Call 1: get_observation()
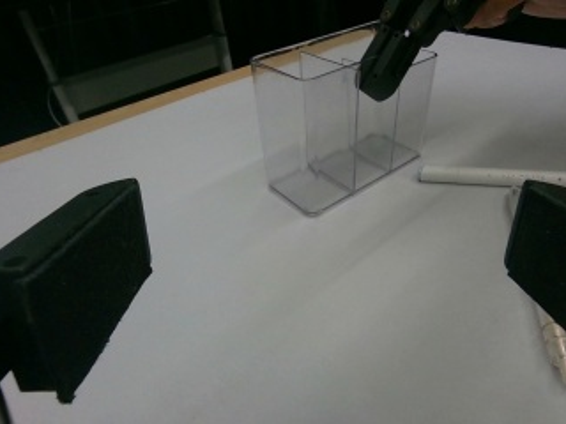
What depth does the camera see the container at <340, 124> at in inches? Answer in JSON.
{"result_in": 9.7}
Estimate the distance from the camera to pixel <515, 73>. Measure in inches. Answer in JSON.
{"result_in": 17.8}
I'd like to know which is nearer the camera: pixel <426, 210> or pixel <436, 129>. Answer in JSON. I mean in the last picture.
{"result": "pixel <426, 210>"}
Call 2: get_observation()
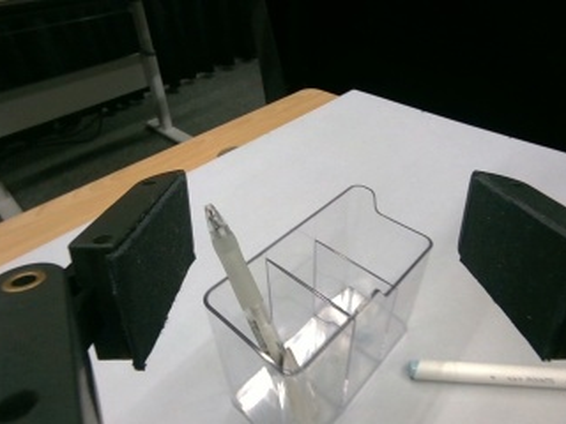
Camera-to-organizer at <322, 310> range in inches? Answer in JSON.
{"result_in": 7.9}
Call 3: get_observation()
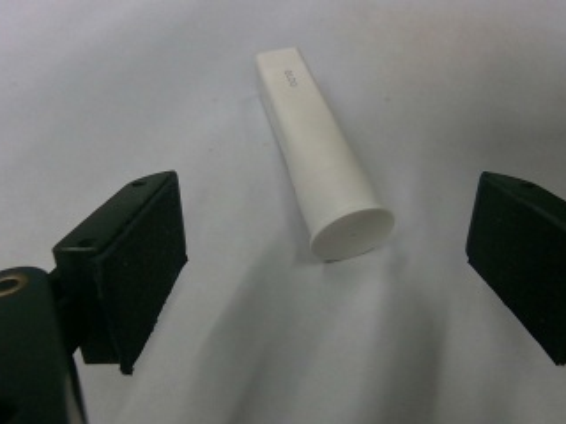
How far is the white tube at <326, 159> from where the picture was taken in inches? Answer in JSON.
{"result_in": 4.6}
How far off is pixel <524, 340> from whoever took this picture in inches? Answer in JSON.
{"result_in": 4.3}
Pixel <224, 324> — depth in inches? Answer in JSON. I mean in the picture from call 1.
{"result_in": 8.5}
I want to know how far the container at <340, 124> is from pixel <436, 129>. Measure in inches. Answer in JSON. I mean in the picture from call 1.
{"result_in": 6.4}
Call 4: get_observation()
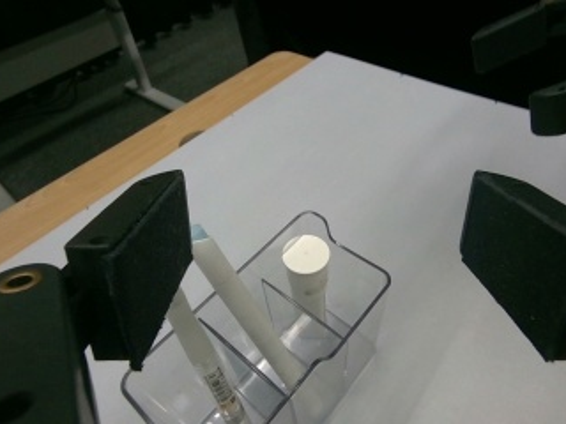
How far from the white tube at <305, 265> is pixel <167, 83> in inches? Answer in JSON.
{"result_in": 76.3}
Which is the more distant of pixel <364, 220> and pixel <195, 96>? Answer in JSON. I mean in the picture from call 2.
{"result": "pixel <195, 96>"}
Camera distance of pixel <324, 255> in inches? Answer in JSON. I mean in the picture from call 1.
{"result_in": 9.8}
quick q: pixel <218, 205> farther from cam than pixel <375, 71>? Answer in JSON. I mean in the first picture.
{"result": true}
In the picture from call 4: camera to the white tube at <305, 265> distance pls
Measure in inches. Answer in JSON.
{"result_in": 8.3}
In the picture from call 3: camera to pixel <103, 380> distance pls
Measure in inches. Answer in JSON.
{"result_in": 4.2}
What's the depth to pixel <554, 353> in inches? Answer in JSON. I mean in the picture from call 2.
{"result_in": 3.1}
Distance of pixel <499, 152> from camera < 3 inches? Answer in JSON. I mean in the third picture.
{"result": false}
